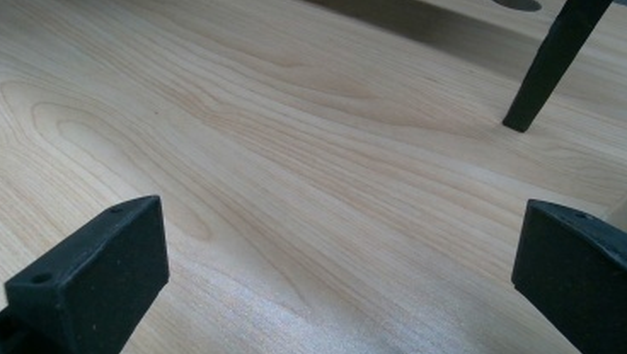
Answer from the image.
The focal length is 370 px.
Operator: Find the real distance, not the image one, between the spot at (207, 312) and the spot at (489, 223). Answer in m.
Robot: 0.100 m
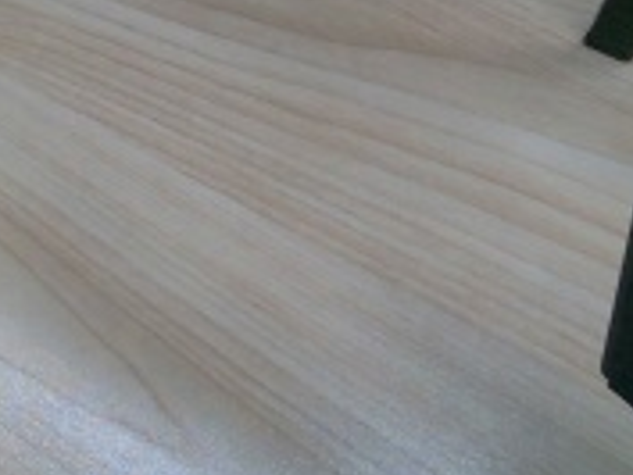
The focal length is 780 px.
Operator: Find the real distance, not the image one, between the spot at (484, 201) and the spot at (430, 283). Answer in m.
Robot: 0.024 m
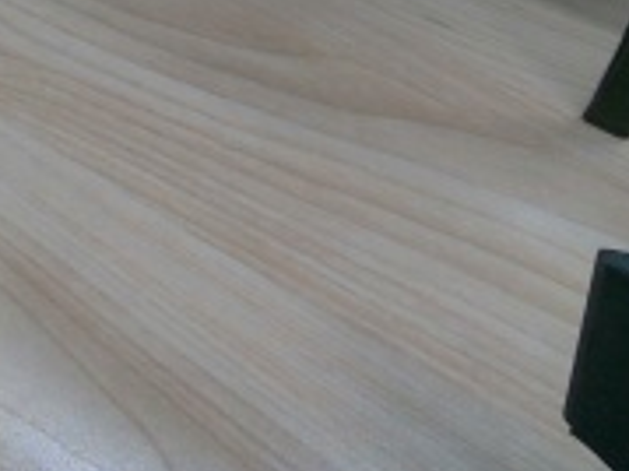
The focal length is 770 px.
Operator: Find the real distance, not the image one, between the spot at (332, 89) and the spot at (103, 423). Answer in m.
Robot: 0.098 m
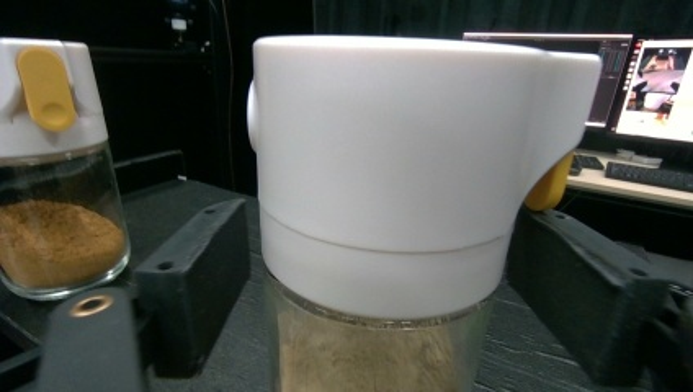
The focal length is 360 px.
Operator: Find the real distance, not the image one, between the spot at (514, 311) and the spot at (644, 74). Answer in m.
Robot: 1.672 m
